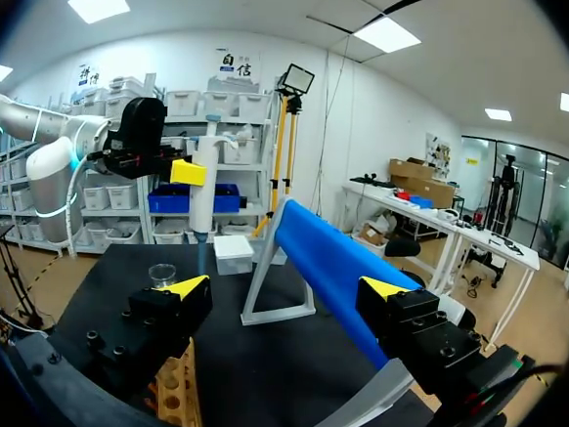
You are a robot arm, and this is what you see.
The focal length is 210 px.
How far away from the viewer does the white box at pixel [234, 253] sit? Roughly is fine. Reply in plain English.
Answer:
About 0.5 m.
I'd like to know the distance between the surface at [365, 260] and the white box at pixel [234, 253]. Roughly is fine. Reply in plain English.
Answer:
Somewhere around 0.4 m.
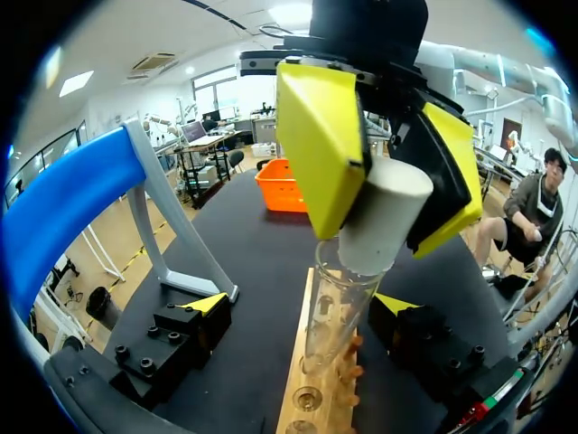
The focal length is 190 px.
How far away from the viewer does the surface at [150, 286] sit? Roughly is fine. Reply in plain English.
Answer:
About 0.3 m.
I'd like to know the distance between the surface at [307, 227] and the surface at [246, 206]. Roughly is fine. Reply in plain English.
Answer:
Somewhere around 0.2 m.
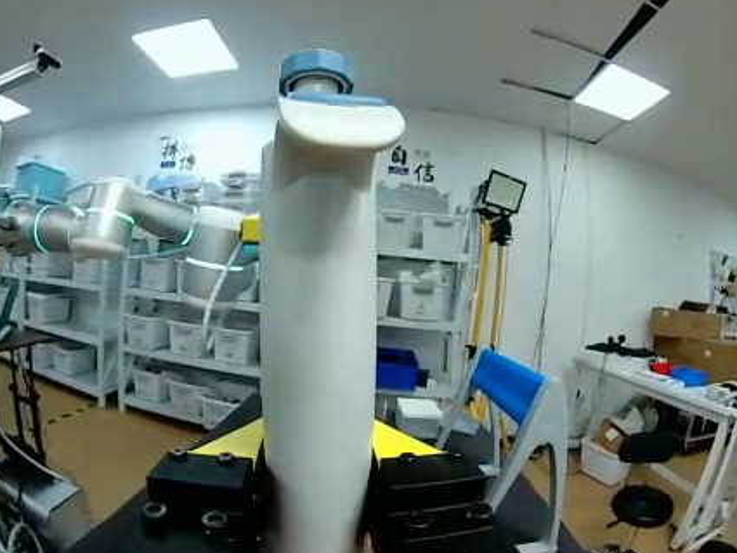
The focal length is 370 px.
How far away from the viewer does the surface at [564, 148] sit? Roughly is fine. Reply in plain English.
Answer:
About 2.8 m.
I'd like to know the distance between the surface at [44, 394] and the surface at [564, 148]. Roughly is fine. Reply in plain English.
Answer:
Somewhere around 4.9 m.
